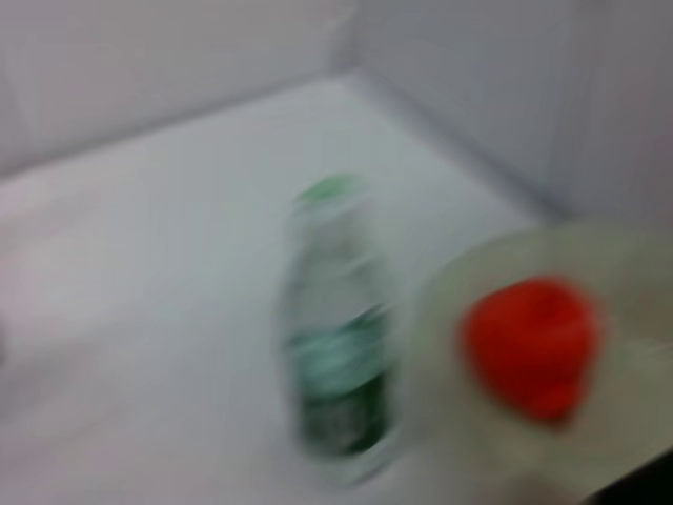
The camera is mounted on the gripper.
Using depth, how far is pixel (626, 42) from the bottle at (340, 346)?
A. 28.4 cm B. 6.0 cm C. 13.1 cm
A
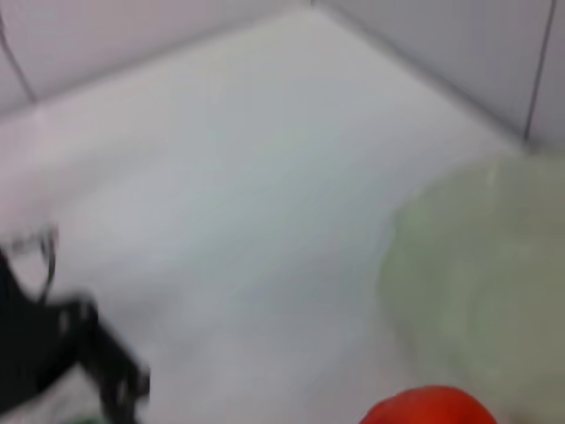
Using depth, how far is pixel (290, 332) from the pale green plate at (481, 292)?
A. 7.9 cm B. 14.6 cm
B
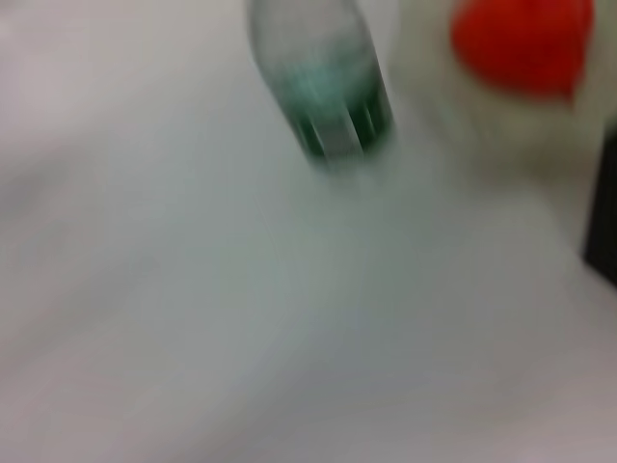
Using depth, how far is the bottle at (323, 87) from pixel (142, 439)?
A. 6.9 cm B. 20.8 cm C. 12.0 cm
B
